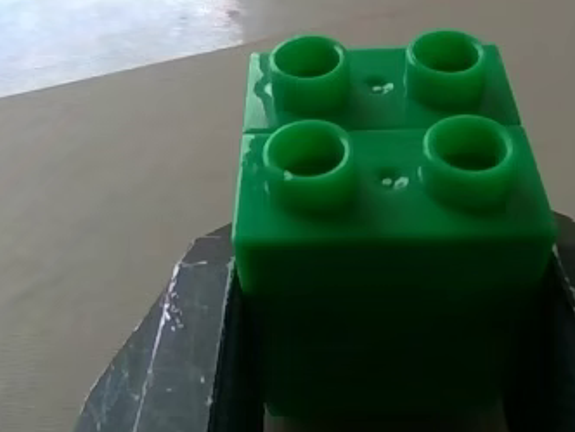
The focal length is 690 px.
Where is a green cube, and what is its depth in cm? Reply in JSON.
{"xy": [394, 229], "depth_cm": 6.9}
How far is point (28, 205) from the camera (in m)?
0.117
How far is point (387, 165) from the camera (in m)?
0.076
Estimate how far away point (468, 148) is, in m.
0.075
